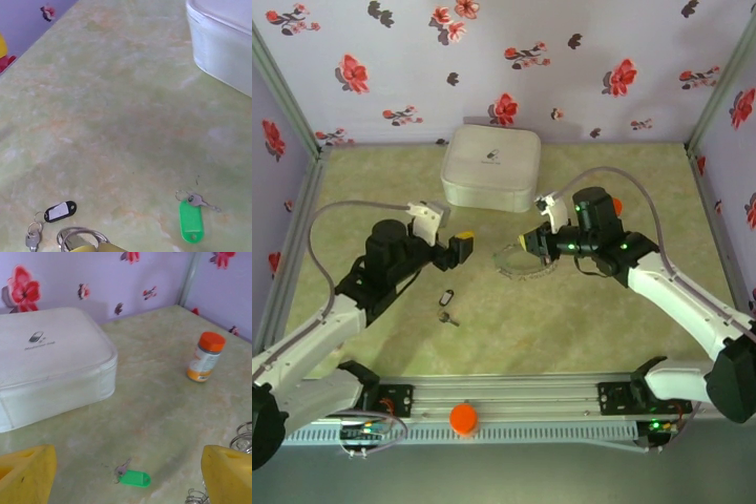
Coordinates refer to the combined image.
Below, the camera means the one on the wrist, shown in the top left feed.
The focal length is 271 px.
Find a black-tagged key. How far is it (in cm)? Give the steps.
Position in the image: (60, 212)
Endpoints: (44, 217), (76, 205)
Apparent size = sqrt((76 - 44)^2 + (217 - 205)^2) = 34 px
Physical size: about 4.8 cm
Depth = focal length * physical size / apparent size = 271 * 4.8 / 34 = 38.3 cm
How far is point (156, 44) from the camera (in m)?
0.454
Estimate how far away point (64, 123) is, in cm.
45.3
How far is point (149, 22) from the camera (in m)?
0.491
